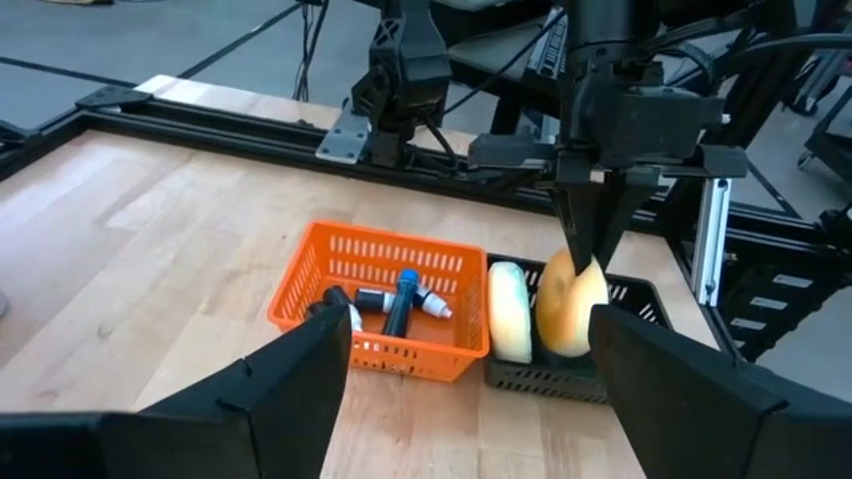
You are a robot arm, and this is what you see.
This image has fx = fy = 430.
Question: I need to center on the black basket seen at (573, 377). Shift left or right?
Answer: Right

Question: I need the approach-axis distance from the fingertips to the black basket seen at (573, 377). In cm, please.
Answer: 16.2 cm

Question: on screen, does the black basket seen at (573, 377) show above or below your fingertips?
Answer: Below

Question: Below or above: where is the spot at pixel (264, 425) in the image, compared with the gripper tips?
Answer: Below

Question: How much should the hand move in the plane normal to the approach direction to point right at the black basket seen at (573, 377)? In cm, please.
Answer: 9.3 cm to the right, then 14.1 cm down

